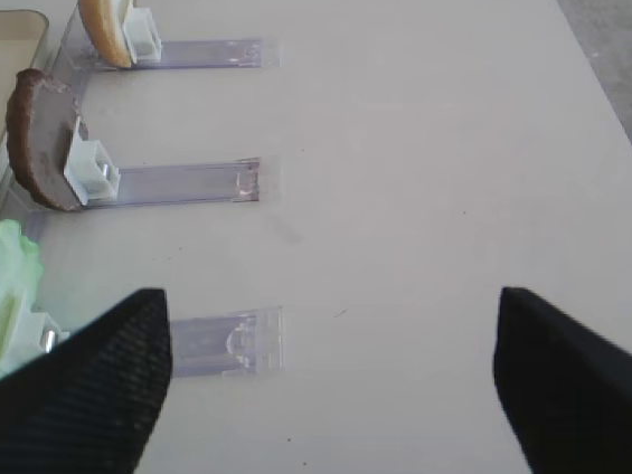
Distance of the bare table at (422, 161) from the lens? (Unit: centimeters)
Roughly 41.1 cm.
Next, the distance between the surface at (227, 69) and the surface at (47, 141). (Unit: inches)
I get 7.2 in.
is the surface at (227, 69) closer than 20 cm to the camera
no
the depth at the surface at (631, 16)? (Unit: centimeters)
184.5 cm from the camera.
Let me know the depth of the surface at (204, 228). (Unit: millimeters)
I'd estimate 379 mm.
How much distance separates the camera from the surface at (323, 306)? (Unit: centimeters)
34.4 cm or so.
